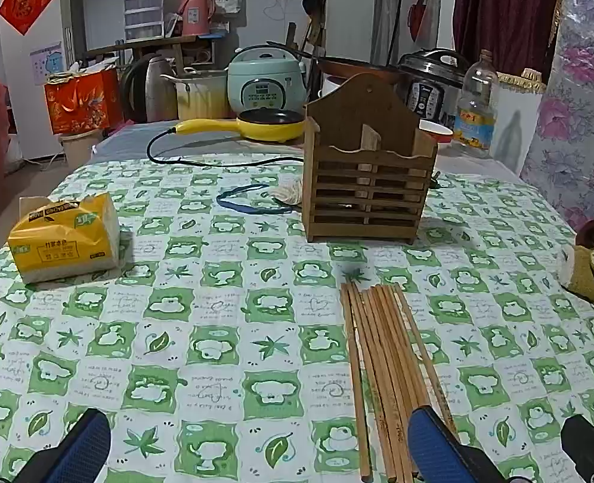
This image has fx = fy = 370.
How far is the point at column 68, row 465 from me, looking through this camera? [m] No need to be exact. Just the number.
0.07
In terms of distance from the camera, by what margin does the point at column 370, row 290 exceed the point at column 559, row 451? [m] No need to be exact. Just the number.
0.15
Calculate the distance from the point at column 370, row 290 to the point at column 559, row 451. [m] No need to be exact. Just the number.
0.25
